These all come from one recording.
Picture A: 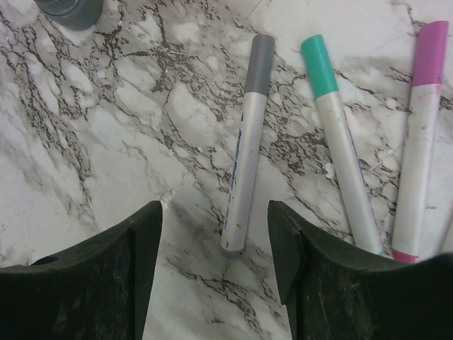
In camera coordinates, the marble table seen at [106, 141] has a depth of 16.9 centimeters.
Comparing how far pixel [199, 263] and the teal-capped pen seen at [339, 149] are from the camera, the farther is pixel [199, 263].
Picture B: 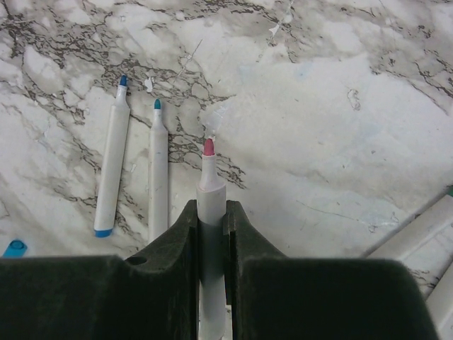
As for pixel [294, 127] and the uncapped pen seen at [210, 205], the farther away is pixel [294, 127].
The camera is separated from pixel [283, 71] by 16.5 centimeters.
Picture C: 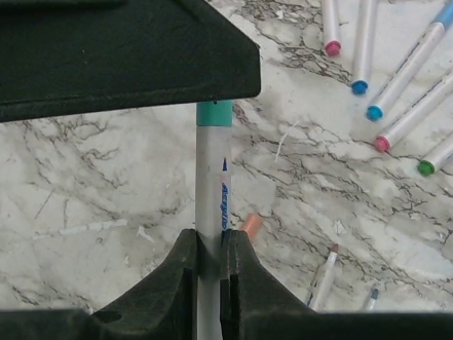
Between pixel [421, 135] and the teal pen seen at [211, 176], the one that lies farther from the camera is pixel [421, 135].
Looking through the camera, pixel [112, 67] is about 9.6 centimeters away.
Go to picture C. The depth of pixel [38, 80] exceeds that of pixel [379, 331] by 6.0 centimeters.
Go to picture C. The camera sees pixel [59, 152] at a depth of 37.1 centimeters.
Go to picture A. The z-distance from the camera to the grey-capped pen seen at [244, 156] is 15.4 centimeters.
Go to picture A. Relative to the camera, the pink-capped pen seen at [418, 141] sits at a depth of 14.0 centimeters.
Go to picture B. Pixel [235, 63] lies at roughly 17.0 centimeters from the camera.
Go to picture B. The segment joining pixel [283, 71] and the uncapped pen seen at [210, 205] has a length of 9.7 centimeters.
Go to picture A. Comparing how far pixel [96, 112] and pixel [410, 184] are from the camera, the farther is pixel [96, 112].
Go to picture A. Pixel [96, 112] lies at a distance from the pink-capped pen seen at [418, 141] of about 18.0 centimeters.
